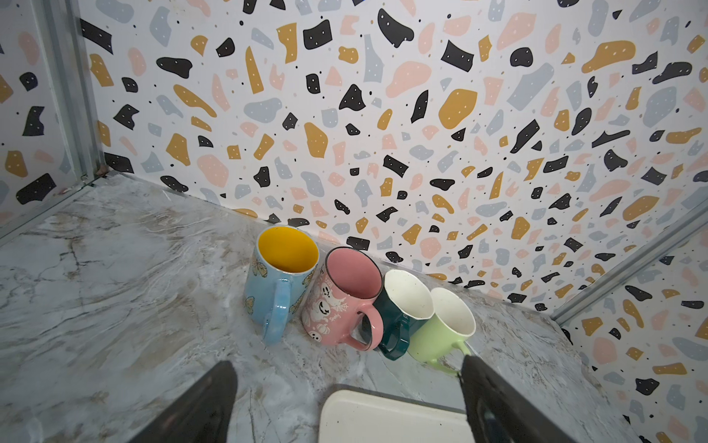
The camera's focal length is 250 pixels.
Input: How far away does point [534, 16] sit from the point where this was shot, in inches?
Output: It's 14.4 inches away.
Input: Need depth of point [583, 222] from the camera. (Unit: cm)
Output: Its depth is about 57.7 centimetres.
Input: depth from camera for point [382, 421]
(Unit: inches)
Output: About 13.0 inches from the camera.
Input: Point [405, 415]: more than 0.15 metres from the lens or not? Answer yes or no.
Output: yes
